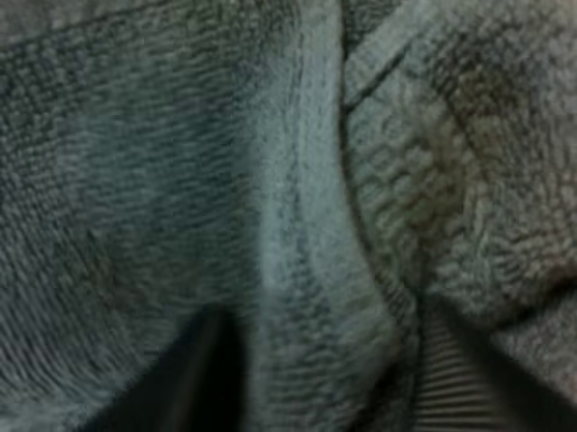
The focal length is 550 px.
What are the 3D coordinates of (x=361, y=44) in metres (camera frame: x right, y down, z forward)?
(0.014, -0.039, 0.118)

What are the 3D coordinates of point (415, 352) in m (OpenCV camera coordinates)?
(0.025, 0.027, 0.117)

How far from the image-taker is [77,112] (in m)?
0.121

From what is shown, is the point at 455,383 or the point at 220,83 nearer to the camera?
the point at 455,383

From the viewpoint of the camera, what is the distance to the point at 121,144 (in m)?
0.124

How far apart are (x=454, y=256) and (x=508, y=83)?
0.128 feet

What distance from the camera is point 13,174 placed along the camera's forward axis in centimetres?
12.1

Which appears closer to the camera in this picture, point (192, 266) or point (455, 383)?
point (455, 383)

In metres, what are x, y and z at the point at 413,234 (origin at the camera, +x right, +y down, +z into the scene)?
(0.026, 0.002, 0.121)

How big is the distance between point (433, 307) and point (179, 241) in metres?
0.058

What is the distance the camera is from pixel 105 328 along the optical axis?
5.11 inches

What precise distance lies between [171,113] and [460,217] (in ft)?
0.224

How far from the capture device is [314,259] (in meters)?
0.117

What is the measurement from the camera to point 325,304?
115mm

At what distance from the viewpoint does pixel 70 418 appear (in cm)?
12.9

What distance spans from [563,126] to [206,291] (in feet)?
0.278

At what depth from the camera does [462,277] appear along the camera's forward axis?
0.404ft

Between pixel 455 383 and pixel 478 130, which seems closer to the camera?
pixel 455 383

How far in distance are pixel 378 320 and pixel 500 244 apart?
0.109 feet

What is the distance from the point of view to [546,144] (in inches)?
4.55

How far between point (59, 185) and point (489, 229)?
0.315 ft
